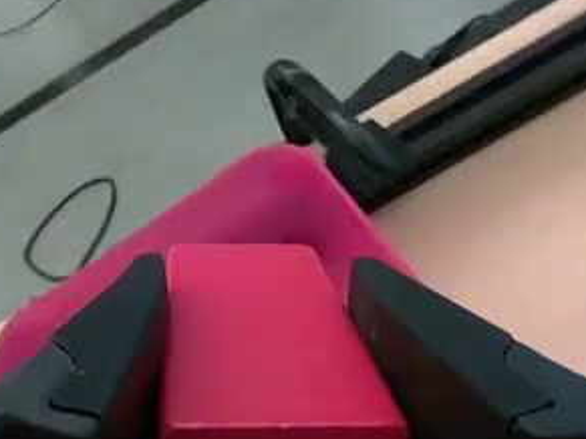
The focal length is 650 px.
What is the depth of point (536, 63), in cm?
26.3
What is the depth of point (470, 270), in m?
0.239
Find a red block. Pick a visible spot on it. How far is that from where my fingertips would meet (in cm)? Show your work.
Where the fingertips would meet: pixel (263, 292), depth ≈ 11.0 cm
Red block: pixel (284, 431), depth ≈ 7.0 cm
Ahead = object depth - fingertip depth = 7.0 - 11.0 = -4.0 cm
Right of the fingertips ≈ -0.1 cm
Down from the fingertips ≈ 0.8 cm
Straight-line distance = sqrt(ahead^2 + right^2 + down^2) = sqrt((-4.0)^2 + (-0.1)^2 + 0.8^2) = 4.1 cm
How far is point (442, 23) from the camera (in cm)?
141.4
